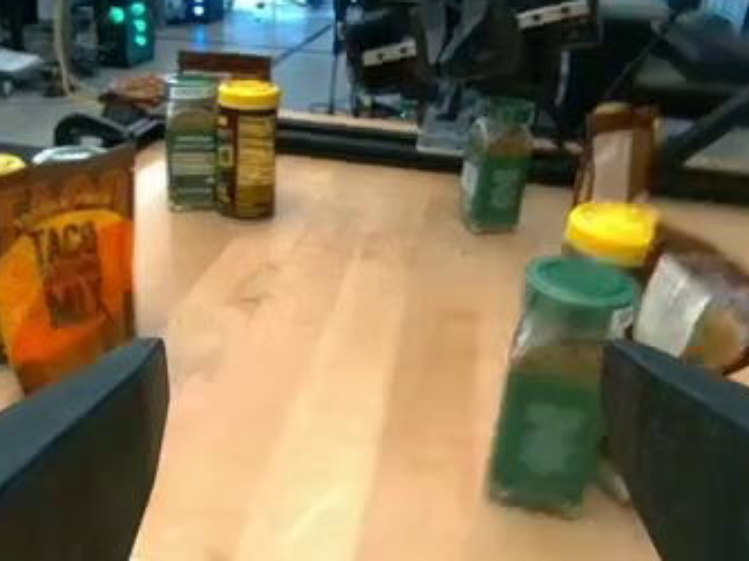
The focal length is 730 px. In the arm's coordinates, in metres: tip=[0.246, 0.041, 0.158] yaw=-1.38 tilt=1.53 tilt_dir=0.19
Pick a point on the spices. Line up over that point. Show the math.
Spices: at (553, 405)
Where the gripper would land: below the image
Error right in the image: about 0.091 m
Error up in the image: about 0.154 m
Image right, in the arm's axes = (cos(yaw), sin(yaw)) = (cos(-1.38), sin(-1.38)) = (0.190, -0.982)
Image up, in the arm's axes = (-sin(yaw), cos(yaw)) = (0.982, 0.190)
Move = error right * image right + error up * image up = 0.091 * (0.190, -0.982) + 0.154 * (0.982, 0.190) = (0.169, -0.060) m
Goal = tip + move = (0.246, 0.041) + (0.169, -0.060) = (0.415, -0.019) m
Length of the move = sqrt(0.169^2 + (-0.060)^2) = 0.179 m
Lined up to begin with (within 0.02 m)? 0.179 >= 0.02, so no
